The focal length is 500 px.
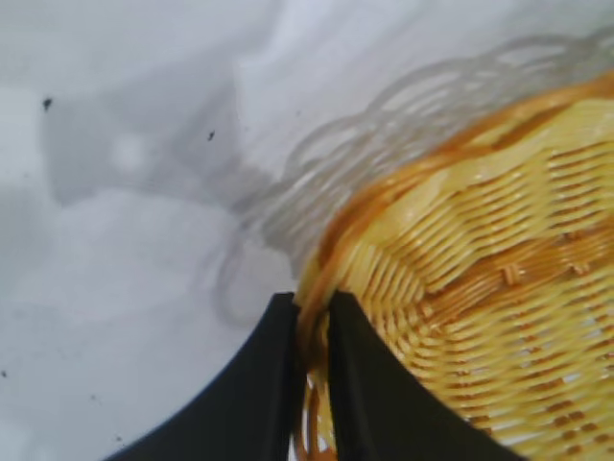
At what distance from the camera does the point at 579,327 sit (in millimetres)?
165

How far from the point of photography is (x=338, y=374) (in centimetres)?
10.6

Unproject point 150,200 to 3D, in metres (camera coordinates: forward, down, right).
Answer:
(0.138, -0.005, -0.045)

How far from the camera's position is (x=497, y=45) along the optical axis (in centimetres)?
14.1

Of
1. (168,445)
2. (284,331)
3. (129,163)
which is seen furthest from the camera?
(129,163)

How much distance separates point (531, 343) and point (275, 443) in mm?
126

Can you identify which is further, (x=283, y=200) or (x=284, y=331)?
(x=283, y=200)

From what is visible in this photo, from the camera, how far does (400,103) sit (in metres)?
0.141

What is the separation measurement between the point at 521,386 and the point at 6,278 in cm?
16.2

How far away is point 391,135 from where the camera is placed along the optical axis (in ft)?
0.474

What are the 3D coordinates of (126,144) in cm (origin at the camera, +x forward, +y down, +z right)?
(13.1, -1.9, -4.9)

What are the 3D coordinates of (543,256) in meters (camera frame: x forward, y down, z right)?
(0.159, 0.012, 0.073)

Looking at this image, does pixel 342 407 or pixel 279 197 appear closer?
pixel 342 407

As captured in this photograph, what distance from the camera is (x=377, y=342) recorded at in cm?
9.7

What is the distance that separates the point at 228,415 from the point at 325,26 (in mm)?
99

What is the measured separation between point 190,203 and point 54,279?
4.4 centimetres

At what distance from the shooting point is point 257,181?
0.466ft

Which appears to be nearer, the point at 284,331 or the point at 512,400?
the point at 284,331

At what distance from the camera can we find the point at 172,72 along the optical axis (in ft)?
0.417

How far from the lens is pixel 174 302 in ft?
0.496

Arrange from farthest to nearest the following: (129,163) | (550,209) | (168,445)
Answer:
(550,209), (129,163), (168,445)

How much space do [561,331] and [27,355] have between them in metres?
0.168

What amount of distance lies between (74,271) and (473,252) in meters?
0.118
